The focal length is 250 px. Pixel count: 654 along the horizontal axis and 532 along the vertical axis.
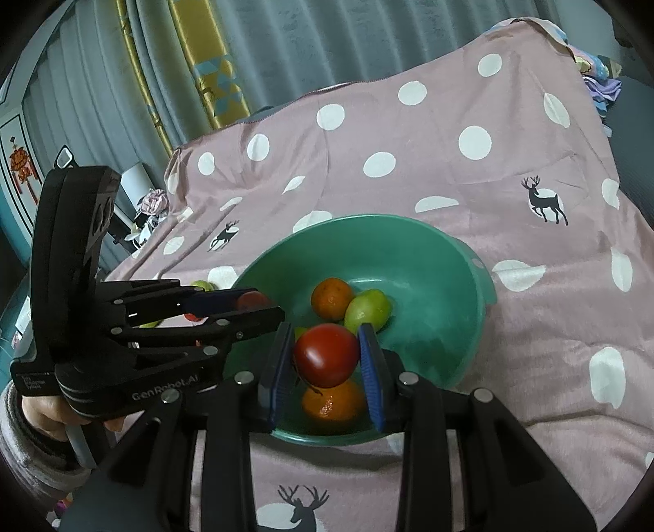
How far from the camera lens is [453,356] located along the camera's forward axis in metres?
0.173

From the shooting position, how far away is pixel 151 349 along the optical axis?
88mm

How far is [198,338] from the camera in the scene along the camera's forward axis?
111mm

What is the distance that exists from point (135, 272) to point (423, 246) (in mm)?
664

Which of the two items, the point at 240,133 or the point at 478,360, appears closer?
the point at 478,360

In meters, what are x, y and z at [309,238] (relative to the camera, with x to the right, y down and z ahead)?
(-0.020, -0.030, 0.258)

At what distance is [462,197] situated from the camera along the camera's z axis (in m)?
0.347

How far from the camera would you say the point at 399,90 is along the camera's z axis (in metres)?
0.444

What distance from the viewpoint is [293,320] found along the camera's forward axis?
0.853ft

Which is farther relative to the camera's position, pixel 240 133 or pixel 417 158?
pixel 240 133

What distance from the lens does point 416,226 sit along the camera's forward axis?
0.212 meters

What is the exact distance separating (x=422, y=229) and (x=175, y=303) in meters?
0.207

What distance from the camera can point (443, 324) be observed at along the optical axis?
0.665 ft

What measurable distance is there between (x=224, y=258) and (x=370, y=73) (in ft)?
2.888

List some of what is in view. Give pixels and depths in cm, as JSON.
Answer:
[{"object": "bright red tomato", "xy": [325, 355], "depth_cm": 10.3}, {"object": "green bowl", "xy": [449, 262], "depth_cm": 18.8}]

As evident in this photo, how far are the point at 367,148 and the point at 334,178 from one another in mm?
101

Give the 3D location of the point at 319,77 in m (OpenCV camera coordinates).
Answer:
(-0.035, -0.733, 0.765)

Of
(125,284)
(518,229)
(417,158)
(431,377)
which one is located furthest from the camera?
(417,158)
